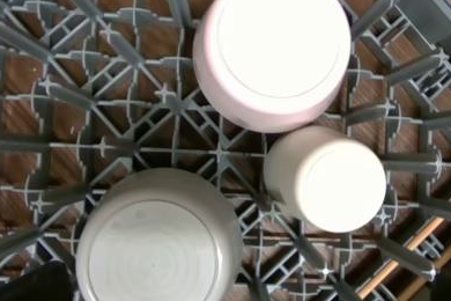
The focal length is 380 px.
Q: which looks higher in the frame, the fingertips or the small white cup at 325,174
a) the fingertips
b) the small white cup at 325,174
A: b
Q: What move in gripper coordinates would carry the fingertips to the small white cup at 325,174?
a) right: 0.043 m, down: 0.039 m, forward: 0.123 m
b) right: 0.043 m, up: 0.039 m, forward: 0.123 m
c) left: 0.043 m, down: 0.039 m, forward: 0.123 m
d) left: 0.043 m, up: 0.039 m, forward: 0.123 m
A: a
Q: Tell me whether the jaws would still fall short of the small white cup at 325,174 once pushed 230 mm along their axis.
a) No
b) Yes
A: a
